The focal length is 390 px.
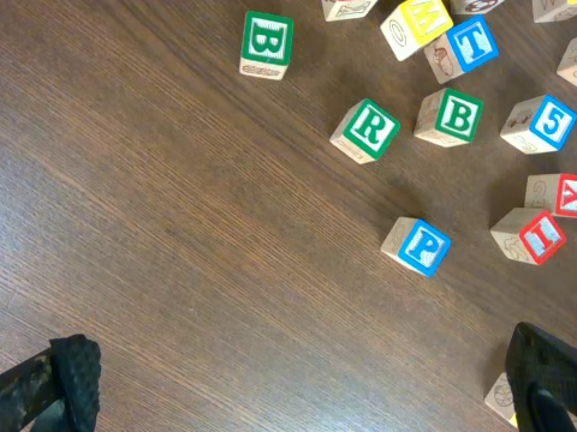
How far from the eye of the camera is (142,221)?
26.6cm

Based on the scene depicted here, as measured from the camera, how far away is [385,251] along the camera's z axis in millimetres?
285

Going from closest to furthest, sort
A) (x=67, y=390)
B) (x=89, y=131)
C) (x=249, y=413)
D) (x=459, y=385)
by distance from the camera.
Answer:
(x=67, y=390) → (x=89, y=131) → (x=249, y=413) → (x=459, y=385)

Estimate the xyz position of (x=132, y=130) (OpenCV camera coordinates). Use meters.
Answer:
(-0.104, -0.058, 0.262)

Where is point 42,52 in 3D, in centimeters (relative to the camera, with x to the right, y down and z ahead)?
(-15.9, -10.6, 25.1)

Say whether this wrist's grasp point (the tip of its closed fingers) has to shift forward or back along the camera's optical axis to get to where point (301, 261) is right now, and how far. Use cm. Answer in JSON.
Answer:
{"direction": "forward", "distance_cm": 18.9}

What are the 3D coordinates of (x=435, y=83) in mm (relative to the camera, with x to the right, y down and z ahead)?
(111, -100, 292)

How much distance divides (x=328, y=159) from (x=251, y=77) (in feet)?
0.257

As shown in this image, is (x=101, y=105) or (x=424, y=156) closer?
(x=101, y=105)

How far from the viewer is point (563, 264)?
0.316 meters

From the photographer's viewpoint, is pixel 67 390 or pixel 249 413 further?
pixel 249 413

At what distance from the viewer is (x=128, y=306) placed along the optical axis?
267mm

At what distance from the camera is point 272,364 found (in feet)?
0.934

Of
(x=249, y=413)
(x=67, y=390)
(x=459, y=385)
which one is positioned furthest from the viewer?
(x=459, y=385)

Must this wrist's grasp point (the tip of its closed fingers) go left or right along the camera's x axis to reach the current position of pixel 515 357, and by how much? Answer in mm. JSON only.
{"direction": "right", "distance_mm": 51}

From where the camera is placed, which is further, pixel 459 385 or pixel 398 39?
pixel 459 385

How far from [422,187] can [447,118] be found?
56 mm

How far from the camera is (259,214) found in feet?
0.910

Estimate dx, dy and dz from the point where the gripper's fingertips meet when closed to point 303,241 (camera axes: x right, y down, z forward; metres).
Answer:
(0.011, -0.015, 0.188)

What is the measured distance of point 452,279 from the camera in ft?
0.991

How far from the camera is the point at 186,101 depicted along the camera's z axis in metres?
0.266

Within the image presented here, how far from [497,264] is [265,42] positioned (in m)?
0.241

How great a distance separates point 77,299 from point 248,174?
0.143 meters

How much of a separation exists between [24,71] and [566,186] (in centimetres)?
37.9

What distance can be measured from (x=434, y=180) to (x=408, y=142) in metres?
0.036

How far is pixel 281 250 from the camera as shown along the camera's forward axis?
28.1cm

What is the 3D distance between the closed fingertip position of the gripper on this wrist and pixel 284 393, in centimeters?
21.5
